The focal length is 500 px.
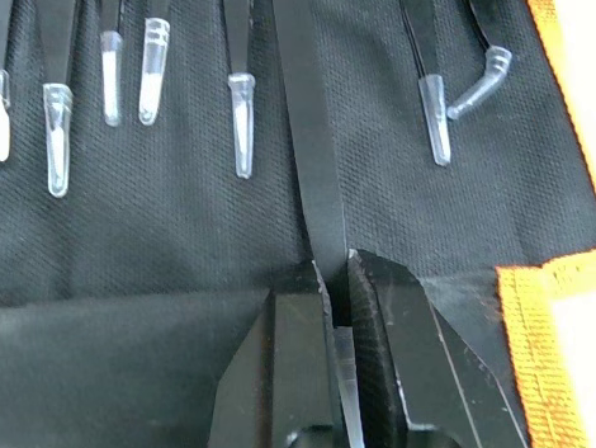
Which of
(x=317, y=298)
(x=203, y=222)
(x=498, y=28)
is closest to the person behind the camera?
(x=317, y=298)

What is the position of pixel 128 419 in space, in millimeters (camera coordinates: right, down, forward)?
(-31, 36, 91)

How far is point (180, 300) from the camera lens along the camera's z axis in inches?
3.86

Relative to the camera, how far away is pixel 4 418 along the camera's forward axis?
0.293ft

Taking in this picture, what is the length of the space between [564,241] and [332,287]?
0.198ft

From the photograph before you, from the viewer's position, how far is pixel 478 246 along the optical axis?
11.6cm

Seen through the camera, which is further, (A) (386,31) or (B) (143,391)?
(A) (386,31)

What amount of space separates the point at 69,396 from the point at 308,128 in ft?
0.238

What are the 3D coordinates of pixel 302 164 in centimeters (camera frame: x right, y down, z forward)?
(0.1, -1.3, 10.9)

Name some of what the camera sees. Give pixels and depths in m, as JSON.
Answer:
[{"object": "long tweezers", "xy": [304, 111], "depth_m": 0.114}]

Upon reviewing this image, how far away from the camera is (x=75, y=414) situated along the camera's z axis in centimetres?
9.1

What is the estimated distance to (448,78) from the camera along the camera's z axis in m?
0.127

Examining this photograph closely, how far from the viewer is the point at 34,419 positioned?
0.090 m

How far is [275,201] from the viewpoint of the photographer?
109mm

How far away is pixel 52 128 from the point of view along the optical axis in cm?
10.6

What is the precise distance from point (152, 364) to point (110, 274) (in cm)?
2.1

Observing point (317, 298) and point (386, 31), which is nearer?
point (317, 298)

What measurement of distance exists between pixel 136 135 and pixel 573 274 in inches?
4.08
